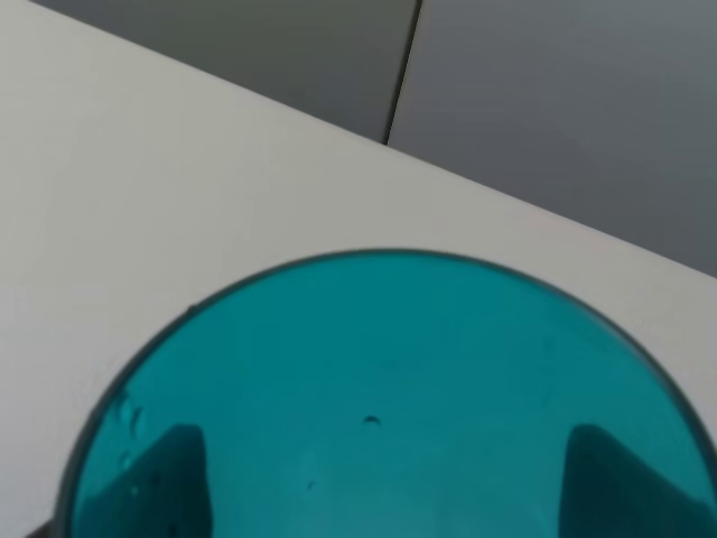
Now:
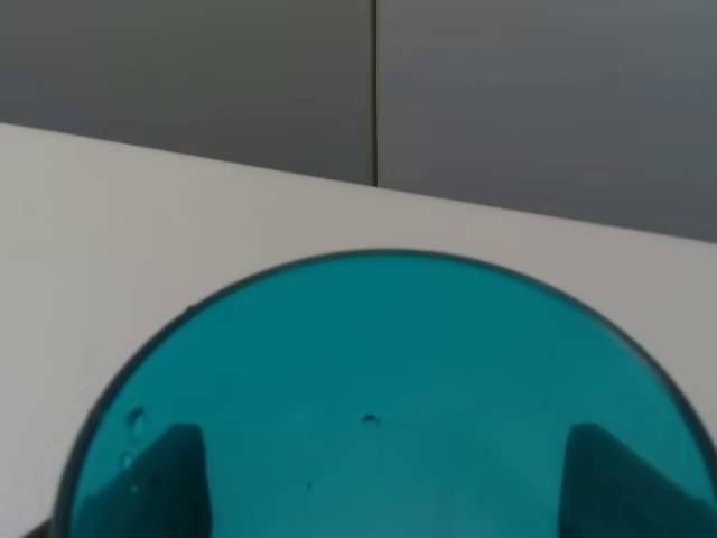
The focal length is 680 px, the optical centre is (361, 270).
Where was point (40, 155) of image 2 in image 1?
[85, 51]
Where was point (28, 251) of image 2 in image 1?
[65, 143]
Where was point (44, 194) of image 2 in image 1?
[85, 91]
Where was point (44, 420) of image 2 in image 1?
[69, 307]
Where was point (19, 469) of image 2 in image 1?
[42, 347]
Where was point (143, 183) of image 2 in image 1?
[184, 102]
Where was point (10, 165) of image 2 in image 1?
[54, 54]
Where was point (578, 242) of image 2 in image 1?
[578, 245]
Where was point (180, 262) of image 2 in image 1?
[212, 186]
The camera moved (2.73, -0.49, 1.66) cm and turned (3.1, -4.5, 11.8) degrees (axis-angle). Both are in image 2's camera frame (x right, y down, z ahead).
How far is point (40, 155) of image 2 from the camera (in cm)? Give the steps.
Same point in image 1: (85, 51)
Lens distortion: small
Corrected for the turn = (85, 51) rotated by (-3.1, 4.5, -11.8) degrees = (115, 149)
Disparity in x = 115 − 40 = 75 px
Pixels from centre = 115 − 361 = -246 px
Depth = (focal length × move right − pixels from centre × move ahead) ÷ disparity = (680 × 2.73 − (-246) × 1.66) ÷ 75 = (1856.4 − (-408.36)) ÷ 75 = 2264.76 ÷ 75 = 30.2 cm
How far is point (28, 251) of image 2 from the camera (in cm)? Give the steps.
Same point in image 1: (65, 143)
Lens distortion: small
Corrected for the turn = (65, 143) rotated by (-3.1, 4.5, -11.8) degrees = (113, 239)
Disparity in x = 113 − 28 = 85 px
Pixels from centre = 113 − 361 = -248 px
Depth = (focal length × move right − pixels from centre × move ahead) ÷ disparity = (680 × 2.73 − (-248) × 1.66) ÷ 85 = (1856.4 − (-411.68)) ÷ 85 = 2268.08 ÷ 85 = 26.7 cm
